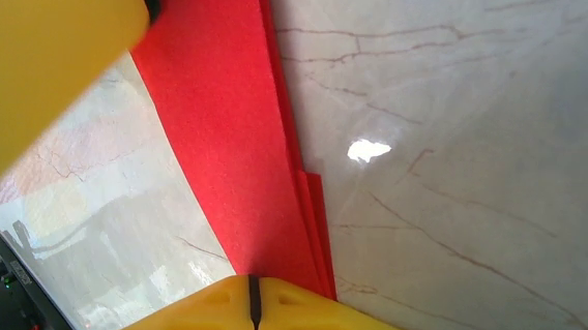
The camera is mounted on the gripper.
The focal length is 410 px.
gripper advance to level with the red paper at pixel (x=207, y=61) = 0.8 cm
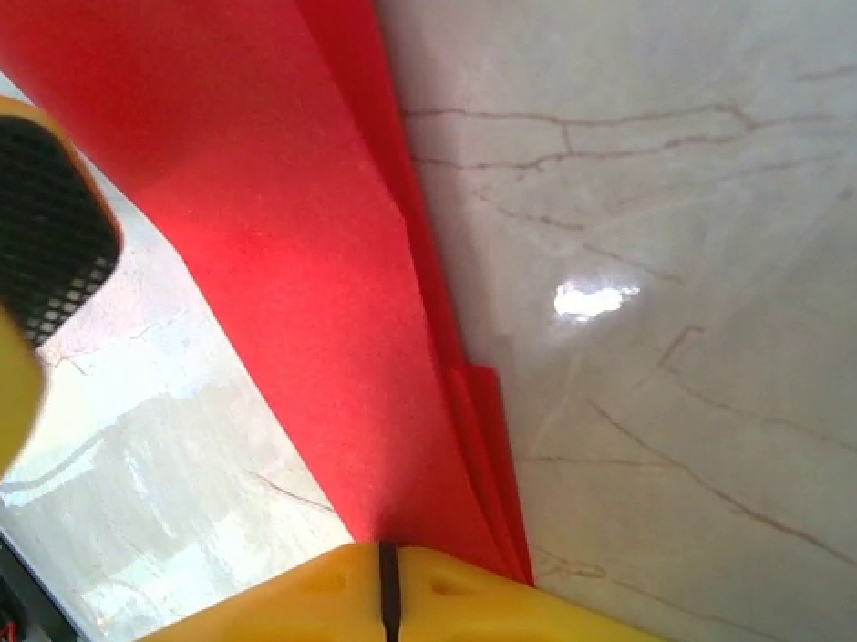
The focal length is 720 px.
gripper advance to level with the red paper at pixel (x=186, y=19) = 0.6 cm
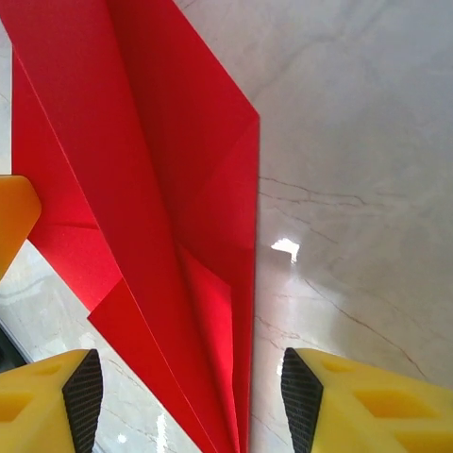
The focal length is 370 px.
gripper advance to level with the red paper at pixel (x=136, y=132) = 5.4 cm
